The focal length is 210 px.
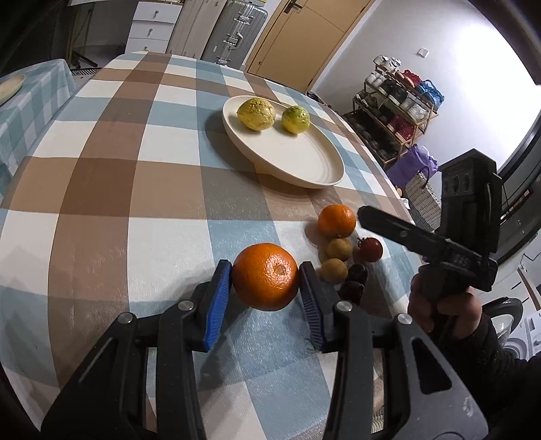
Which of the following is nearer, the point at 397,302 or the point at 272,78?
the point at 397,302

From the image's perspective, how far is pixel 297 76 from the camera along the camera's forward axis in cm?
220.5

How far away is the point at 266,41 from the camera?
1.691 metres

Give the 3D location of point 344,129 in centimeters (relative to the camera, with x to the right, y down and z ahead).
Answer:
(23.5, -24.4, 55.1)

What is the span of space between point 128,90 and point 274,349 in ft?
1.193

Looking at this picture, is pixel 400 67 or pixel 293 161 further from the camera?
pixel 400 67

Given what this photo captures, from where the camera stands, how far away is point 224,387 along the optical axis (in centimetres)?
9.8

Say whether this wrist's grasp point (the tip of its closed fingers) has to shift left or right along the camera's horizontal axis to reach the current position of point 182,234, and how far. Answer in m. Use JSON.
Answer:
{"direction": "left", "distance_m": 0.064}

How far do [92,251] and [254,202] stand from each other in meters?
0.154

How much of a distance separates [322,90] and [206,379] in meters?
2.883

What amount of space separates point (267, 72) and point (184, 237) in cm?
253.5

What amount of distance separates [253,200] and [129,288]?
0.141 m

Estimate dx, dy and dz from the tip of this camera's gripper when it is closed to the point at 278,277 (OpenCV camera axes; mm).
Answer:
(8, 1, -19)

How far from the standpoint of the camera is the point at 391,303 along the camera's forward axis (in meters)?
0.216

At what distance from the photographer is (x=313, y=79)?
228.4 cm

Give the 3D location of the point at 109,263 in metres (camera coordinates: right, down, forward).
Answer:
(-0.107, 0.035, 0.110)

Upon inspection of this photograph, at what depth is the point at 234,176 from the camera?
21.6 cm

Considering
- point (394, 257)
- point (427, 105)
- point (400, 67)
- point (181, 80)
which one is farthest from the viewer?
point (400, 67)

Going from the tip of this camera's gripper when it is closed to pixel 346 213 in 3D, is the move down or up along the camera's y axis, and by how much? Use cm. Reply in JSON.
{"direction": "up", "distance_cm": 3.3}

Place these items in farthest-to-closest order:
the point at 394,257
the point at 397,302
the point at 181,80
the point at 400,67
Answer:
1. the point at 400,67
2. the point at 181,80
3. the point at 394,257
4. the point at 397,302

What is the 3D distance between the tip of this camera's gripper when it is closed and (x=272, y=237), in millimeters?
63

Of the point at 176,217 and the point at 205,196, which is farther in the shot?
the point at 205,196

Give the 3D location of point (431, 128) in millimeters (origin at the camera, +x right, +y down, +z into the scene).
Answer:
(1430, -716, 1247)

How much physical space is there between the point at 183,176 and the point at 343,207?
0.164 metres

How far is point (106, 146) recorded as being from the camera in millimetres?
157

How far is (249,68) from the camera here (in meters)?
1.954

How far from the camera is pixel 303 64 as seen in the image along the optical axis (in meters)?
2.059
